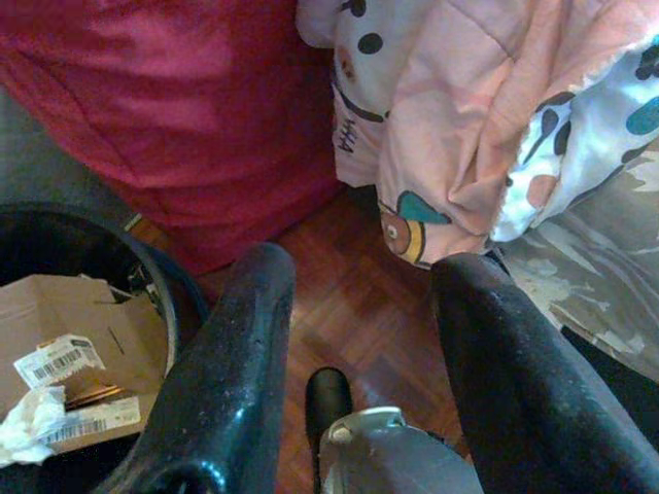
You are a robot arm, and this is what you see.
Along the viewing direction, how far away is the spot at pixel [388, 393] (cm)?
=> ~62.5 centimeters.
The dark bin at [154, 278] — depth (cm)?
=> ~38.5 centimeters.
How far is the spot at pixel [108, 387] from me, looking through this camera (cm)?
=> ~49.7 centimeters.
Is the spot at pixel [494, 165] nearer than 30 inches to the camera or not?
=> Yep.
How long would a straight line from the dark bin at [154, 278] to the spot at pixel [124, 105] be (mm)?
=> ~153 millimeters.
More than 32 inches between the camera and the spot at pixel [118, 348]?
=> Nope.
